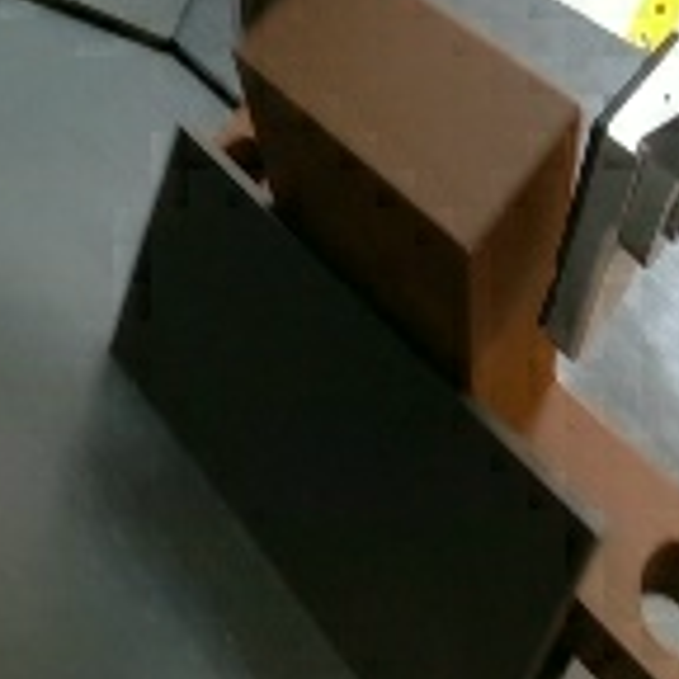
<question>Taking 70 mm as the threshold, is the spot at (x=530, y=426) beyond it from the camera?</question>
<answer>yes</answer>
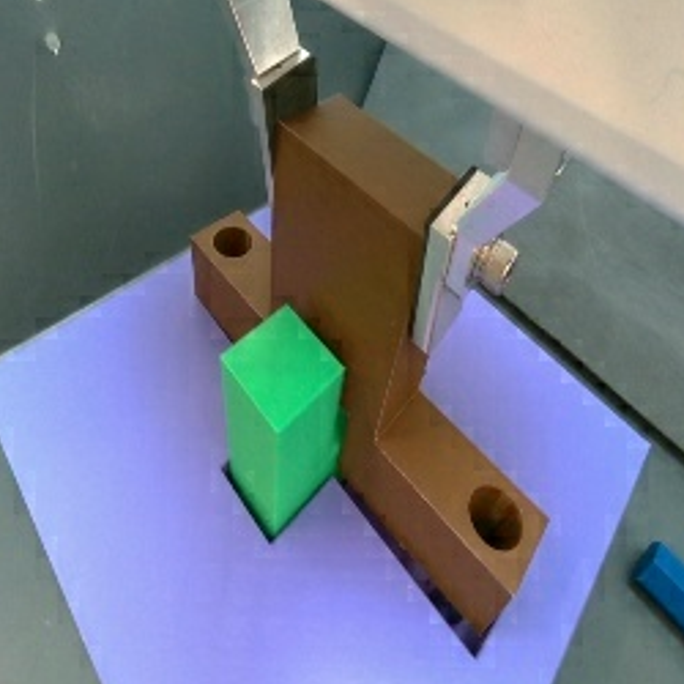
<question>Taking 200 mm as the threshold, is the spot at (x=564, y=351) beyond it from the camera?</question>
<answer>yes</answer>
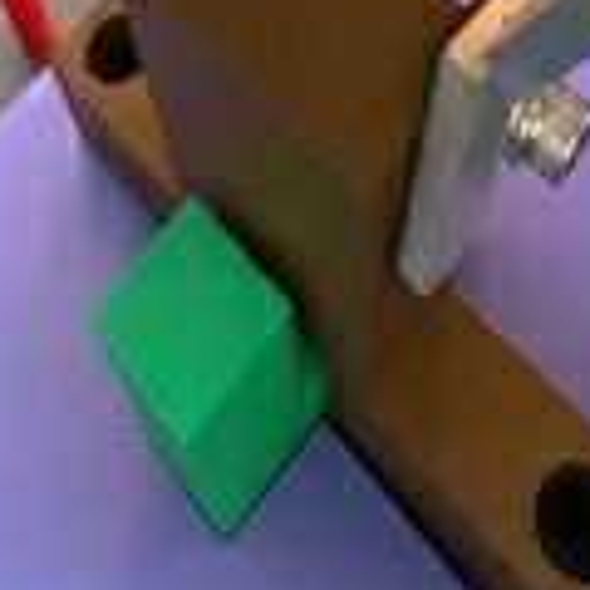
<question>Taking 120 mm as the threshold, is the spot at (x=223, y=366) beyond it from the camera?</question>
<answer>yes</answer>
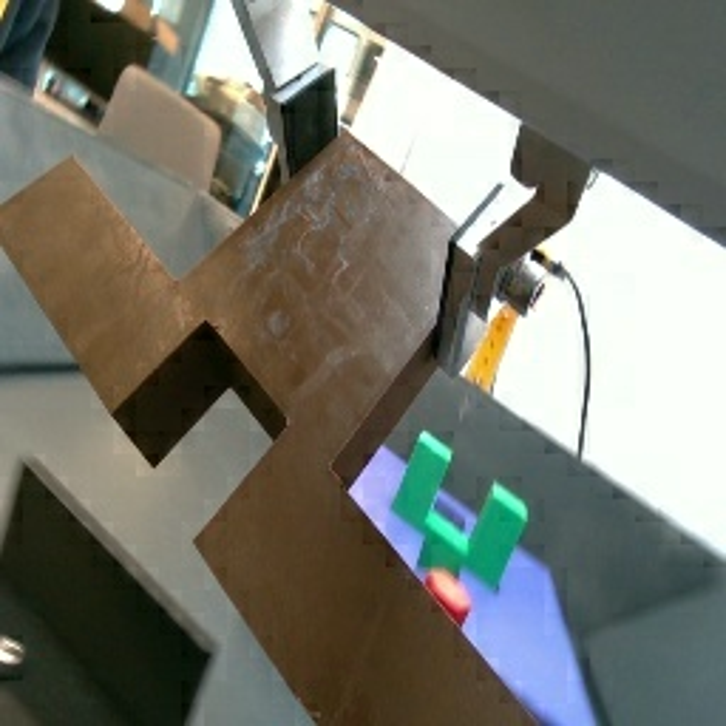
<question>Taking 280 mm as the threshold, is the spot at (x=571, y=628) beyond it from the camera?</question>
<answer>yes</answer>
